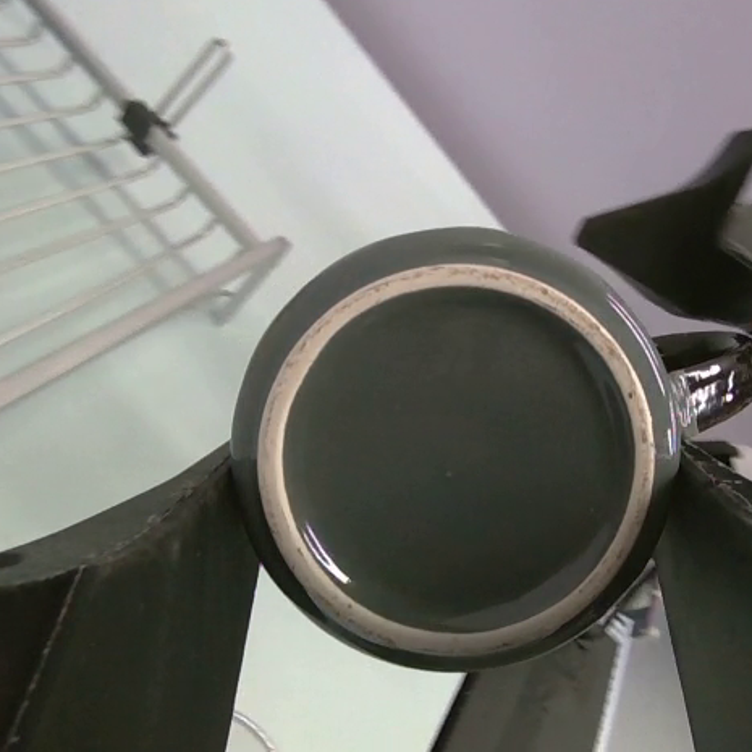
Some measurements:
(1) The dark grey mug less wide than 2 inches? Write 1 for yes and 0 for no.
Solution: 0
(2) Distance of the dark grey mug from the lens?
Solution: 4.6 inches
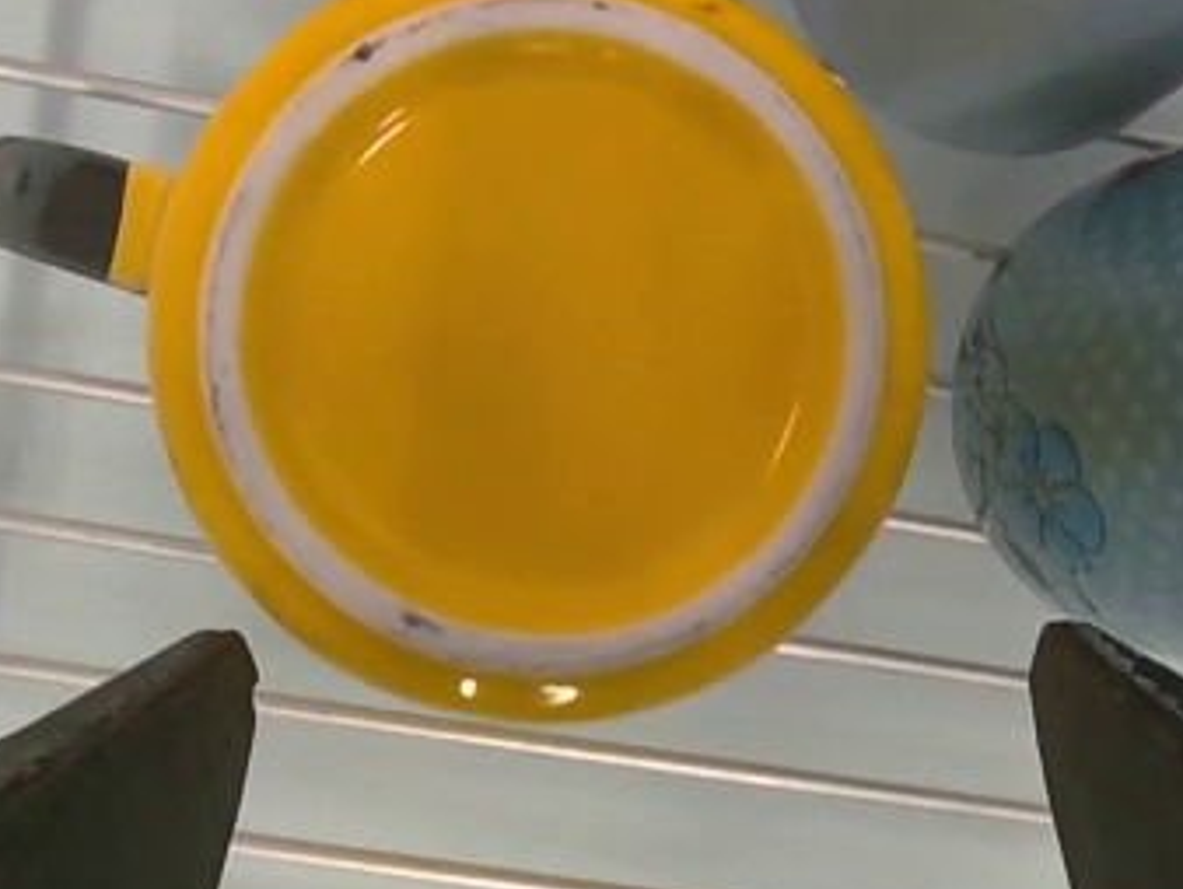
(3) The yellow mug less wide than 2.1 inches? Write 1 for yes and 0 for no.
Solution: 0
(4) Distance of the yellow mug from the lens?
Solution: 5.8 inches
